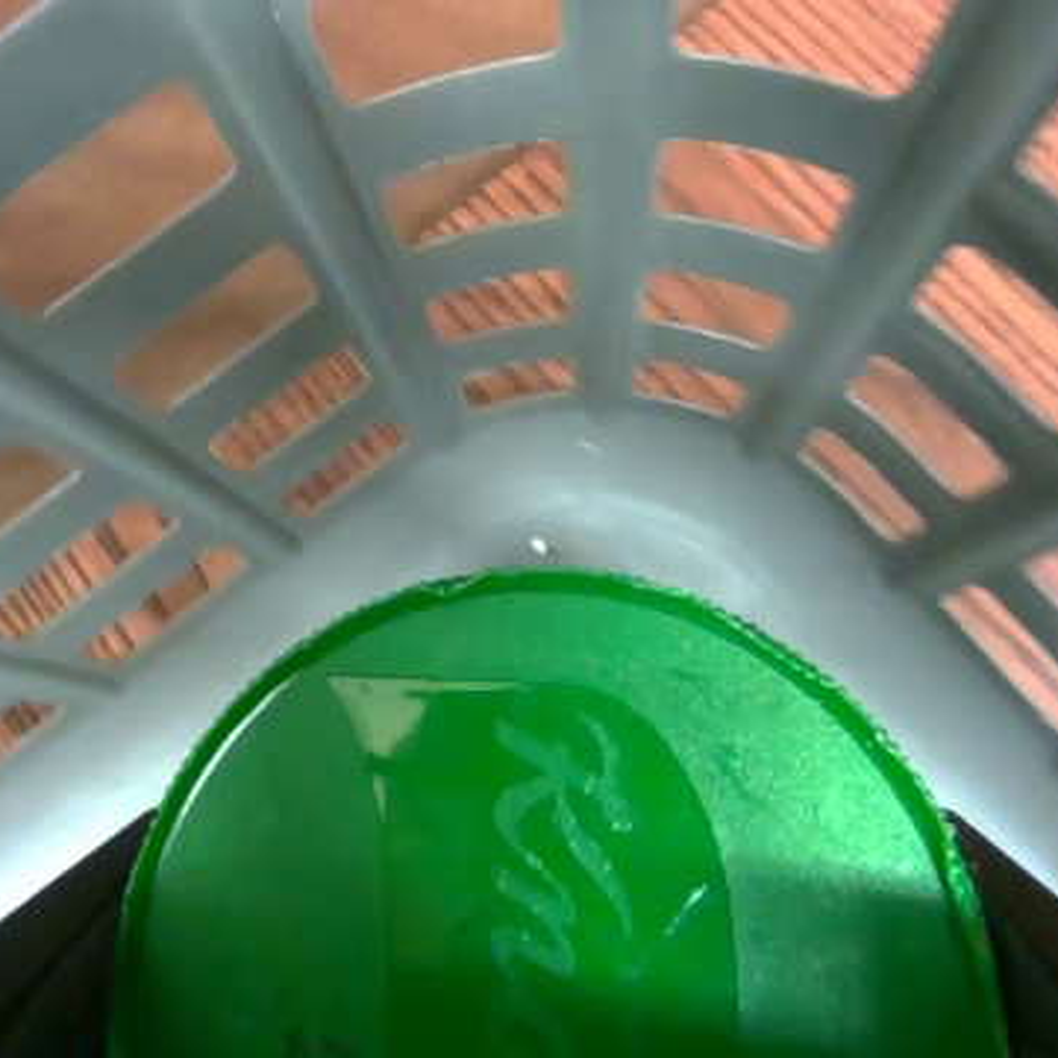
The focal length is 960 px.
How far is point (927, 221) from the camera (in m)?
0.089
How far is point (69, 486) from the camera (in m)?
0.106
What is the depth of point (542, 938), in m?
0.067
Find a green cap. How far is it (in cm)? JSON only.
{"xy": [545, 833], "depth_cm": 6.9}
